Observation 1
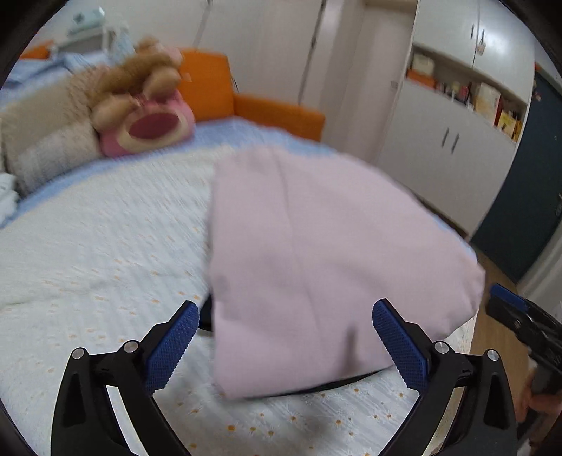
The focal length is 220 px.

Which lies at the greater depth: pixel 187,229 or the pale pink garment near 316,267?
Pixel 187,229.
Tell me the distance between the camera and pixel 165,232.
Around 28.9 cm.
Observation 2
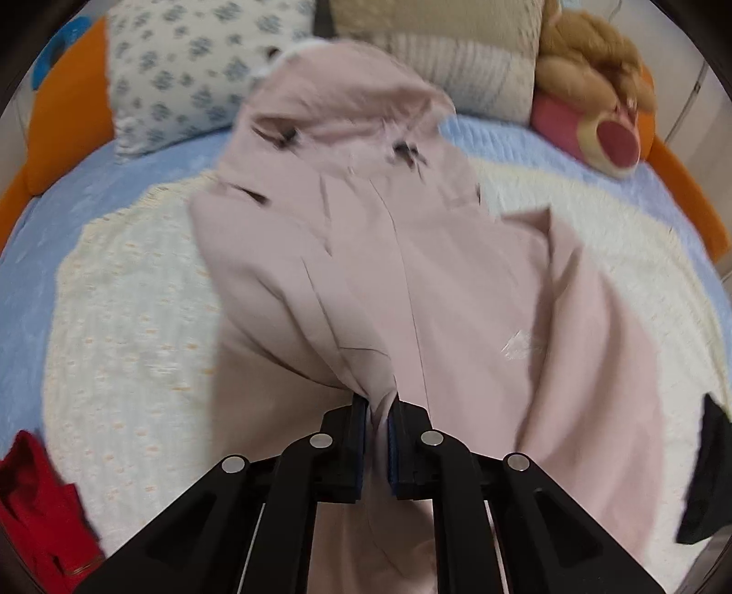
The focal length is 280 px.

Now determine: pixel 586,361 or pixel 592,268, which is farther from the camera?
Pixel 592,268.
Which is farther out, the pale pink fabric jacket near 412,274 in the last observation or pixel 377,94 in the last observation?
Pixel 377,94 in the last observation.
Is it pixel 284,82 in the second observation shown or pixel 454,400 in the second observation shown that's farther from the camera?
Pixel 284,82 in the second observation shown.
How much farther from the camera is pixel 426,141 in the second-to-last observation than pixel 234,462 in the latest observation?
114.3 cm.
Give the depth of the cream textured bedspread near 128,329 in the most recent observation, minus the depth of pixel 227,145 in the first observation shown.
-47.2 cm.
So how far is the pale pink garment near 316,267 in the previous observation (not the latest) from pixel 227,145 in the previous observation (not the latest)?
Around 63.5 cm.
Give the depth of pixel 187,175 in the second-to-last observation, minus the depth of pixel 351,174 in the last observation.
16.7 cm.
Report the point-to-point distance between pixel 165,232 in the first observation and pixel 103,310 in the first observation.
Around 15.0 cm.
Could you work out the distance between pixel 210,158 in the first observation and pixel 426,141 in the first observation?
Around 151.1 cm.
